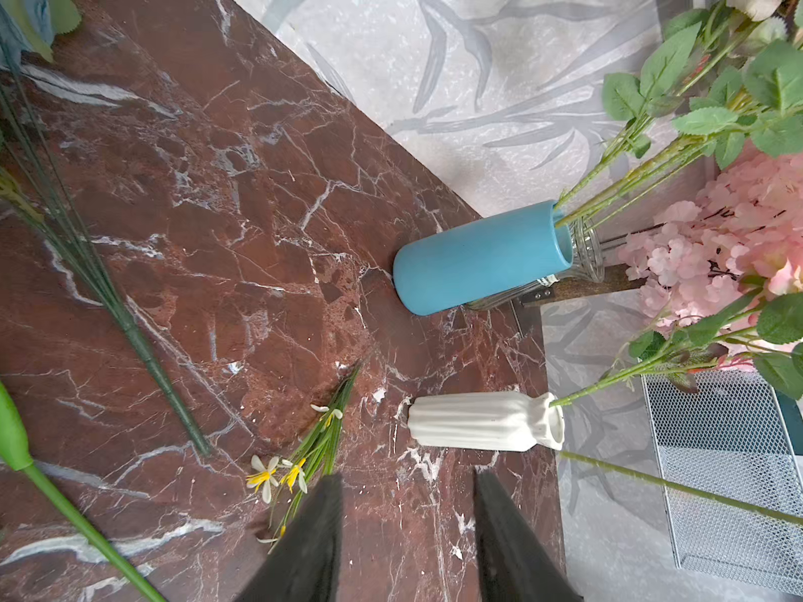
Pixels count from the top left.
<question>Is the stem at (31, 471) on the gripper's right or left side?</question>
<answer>Left.</answer>
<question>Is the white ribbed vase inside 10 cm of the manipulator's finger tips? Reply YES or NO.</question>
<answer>NO.</answer>
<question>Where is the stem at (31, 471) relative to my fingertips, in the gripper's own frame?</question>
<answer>Left: 21.6 cm, down: 8.1 cm, forward: 6.8 cm.</answer>
